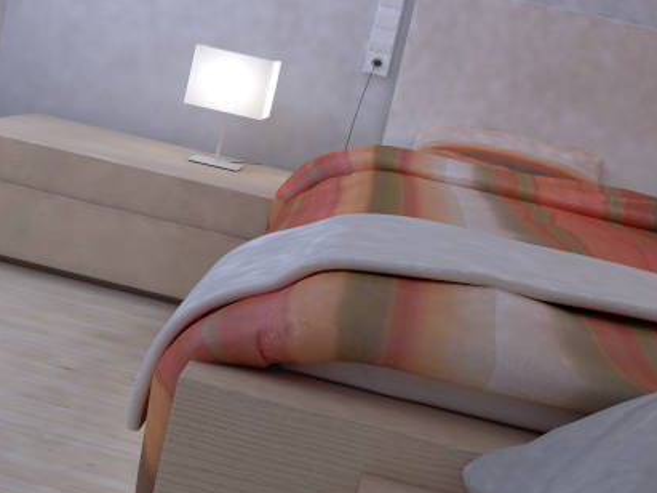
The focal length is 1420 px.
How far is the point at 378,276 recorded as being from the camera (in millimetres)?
1692

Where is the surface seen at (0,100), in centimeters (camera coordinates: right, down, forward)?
(-107, -48, 455)

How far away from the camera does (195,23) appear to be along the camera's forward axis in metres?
4.48

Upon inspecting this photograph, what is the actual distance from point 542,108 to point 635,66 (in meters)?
0.30

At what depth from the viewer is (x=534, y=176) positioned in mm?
3613

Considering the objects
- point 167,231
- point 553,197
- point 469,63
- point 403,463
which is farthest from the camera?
point 469,63

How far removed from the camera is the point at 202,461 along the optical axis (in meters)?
1.53

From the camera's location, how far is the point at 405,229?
2.00 meters

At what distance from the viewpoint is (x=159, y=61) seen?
177 inches

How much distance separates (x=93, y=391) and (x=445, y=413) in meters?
1.20

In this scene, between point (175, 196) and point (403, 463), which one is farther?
point (175, 196)

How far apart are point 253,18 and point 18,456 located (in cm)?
250

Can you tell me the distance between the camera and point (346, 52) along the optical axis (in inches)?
176

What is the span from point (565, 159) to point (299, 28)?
3.00ft

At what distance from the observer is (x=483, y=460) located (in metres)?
1.49

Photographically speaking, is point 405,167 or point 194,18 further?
point 194,18

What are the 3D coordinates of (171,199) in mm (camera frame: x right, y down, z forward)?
(-402, -121, 3613)

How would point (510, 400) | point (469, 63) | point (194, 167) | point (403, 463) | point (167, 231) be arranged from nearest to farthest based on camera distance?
point (403, 463) → point (510, 400) → point (167, 231) → point (194, 167) → point (469, 63)

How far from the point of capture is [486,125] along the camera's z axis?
14.4 ft

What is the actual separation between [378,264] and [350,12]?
2.87 m

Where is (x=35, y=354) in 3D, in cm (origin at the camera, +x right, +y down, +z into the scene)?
(-59, 22, 285)

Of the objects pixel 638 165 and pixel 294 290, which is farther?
pixel 638 165

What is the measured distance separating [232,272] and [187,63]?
2713 millimetres
